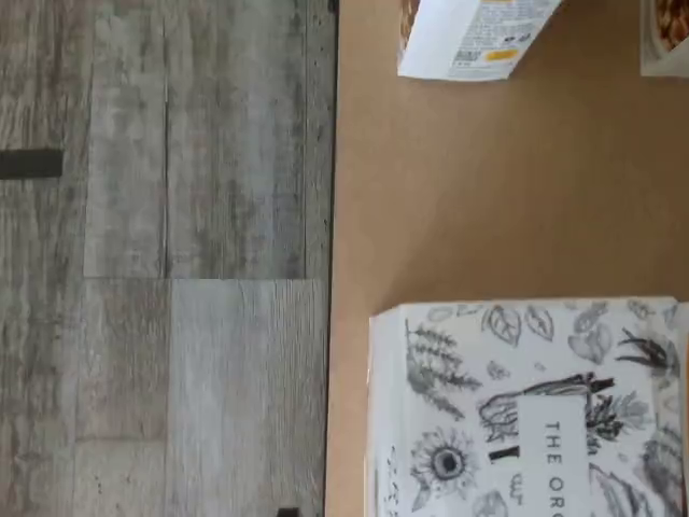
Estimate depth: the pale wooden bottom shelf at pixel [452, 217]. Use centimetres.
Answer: It's 33.3 cm away.
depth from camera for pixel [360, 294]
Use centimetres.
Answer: About 32.9 cm from the camera.
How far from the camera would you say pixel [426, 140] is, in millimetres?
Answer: Pixel [426, 140] sits about 336 mm away.
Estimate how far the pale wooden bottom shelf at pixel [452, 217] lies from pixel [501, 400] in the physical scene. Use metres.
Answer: 0.198 m or so.
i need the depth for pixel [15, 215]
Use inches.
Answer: Pixel [15, 215] sits about 15.8 in away.
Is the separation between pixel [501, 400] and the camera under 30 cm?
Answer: yes
